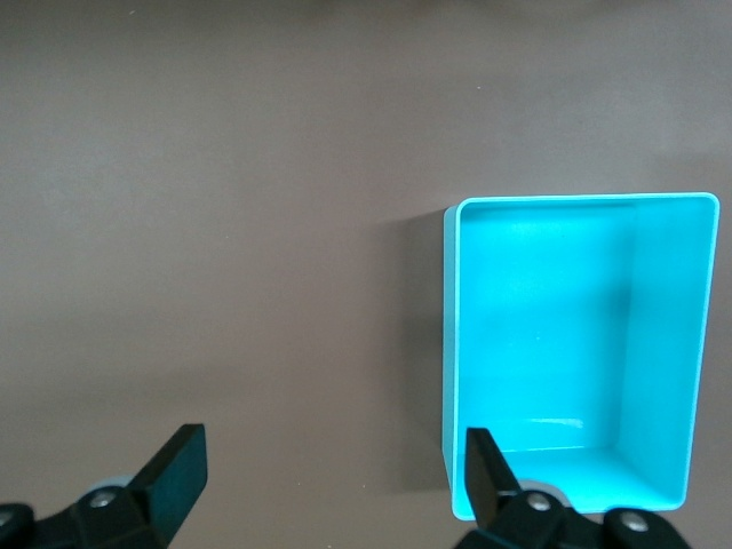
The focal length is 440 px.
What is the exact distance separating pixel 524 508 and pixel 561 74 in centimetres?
48.6

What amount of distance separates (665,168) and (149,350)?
0.617 meters

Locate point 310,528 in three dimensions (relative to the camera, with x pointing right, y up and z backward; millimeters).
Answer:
(-73, -315, -548)

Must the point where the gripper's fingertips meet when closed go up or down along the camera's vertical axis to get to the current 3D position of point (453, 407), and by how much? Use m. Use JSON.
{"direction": "down", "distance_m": 0.071}

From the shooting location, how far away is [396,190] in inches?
19.01

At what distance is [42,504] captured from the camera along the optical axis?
530 millimetres

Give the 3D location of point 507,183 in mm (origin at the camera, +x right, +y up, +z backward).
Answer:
(152, 102, -486)

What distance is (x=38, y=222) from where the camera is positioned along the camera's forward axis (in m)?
0.475

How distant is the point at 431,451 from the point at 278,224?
1.066 feet

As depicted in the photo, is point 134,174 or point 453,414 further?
point 134,174

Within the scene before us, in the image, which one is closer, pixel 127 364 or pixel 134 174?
pixel 134 174

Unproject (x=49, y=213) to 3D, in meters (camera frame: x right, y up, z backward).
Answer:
(-0.345, 0.068, -0.474)

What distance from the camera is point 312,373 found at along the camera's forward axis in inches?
20.24

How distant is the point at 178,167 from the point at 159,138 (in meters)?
0.035

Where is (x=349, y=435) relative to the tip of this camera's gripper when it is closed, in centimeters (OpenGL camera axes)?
(-1.2, -13.0, -36.5)

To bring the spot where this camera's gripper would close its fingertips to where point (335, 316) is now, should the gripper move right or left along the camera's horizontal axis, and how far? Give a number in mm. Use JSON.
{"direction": "left", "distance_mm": 27}

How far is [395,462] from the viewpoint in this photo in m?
0.536

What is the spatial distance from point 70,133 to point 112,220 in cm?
9.8

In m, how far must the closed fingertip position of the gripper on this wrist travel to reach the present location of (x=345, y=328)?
0.343

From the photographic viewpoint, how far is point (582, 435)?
53.5cm

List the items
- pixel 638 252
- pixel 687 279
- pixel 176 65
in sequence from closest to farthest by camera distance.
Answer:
pixel 687 279
pixel 176 65
pixel 638 252

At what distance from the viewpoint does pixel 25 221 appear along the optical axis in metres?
0.474

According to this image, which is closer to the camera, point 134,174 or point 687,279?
point 687,279

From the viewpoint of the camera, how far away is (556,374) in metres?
0.522

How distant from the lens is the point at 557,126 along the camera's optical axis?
0.478 m

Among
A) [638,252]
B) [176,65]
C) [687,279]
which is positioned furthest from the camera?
[638,252]

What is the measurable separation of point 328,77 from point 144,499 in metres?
0.438
